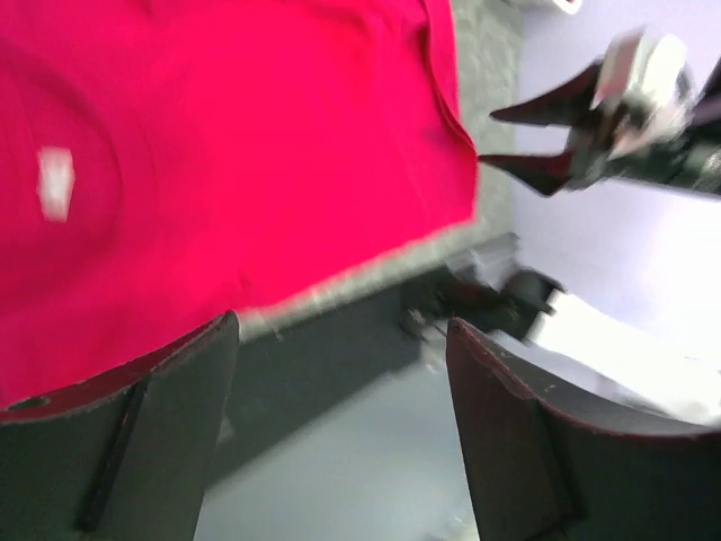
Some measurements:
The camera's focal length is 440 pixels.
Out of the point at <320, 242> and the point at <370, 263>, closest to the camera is the point at <320, 242>.
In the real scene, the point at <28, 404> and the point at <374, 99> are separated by 42.3 centimetres, point to point.
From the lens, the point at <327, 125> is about 39.5 centimetres away.
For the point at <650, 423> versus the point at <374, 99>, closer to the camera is the point at <650, 423>.
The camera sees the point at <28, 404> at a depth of 7.5 centimetres.
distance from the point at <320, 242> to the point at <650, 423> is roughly 36.5 centimetres
